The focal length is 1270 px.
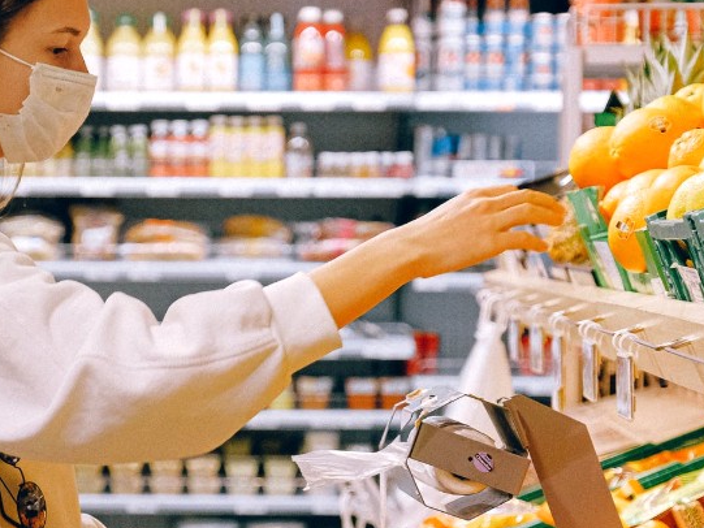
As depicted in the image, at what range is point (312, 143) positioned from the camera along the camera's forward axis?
5.02m

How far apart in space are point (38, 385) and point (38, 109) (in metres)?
0.39

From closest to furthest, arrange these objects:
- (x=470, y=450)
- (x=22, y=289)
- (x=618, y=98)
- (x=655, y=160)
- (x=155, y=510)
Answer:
(x=22, y=289), (x=470, y=450), (x=655, y=160), (x=618, y=98), (x=155, y=510)

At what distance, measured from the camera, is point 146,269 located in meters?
4.42

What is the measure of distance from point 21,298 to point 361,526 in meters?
1.22

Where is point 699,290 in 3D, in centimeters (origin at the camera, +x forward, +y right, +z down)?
(113, 30, 2)

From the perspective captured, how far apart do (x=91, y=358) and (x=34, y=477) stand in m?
0.34

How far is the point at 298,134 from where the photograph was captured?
4651 millimetres

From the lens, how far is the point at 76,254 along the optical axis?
4.55m

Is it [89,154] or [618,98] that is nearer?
[618,98]

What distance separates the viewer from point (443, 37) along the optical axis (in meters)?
4.61

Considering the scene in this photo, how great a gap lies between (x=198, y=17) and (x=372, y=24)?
29.3 inches

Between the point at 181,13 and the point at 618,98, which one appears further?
the point at 181,13

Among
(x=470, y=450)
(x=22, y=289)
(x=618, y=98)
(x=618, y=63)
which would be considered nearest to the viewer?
(x=22, y=289)

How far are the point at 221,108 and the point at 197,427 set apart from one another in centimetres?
386

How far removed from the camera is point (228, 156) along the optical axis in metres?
4.55

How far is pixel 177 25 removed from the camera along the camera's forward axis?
4.91m

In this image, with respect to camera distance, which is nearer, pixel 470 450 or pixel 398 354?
pixel 470 450

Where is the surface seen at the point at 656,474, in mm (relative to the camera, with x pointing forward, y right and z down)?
(2037, 471, 327)

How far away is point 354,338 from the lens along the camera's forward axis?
184 inches

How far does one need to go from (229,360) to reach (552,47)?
12.7ft

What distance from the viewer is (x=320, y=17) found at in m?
4.68

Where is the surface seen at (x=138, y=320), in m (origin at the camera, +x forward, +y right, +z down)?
(1.01, -0.17, 0.05)
